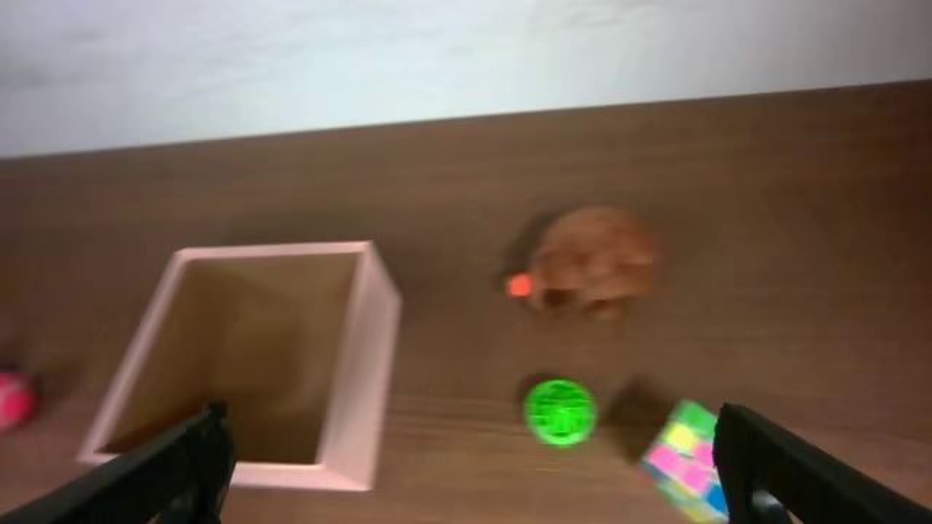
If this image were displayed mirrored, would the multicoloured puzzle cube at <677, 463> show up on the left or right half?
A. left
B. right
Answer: A. left
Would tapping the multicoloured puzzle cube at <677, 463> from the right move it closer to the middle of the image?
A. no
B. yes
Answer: B. yes
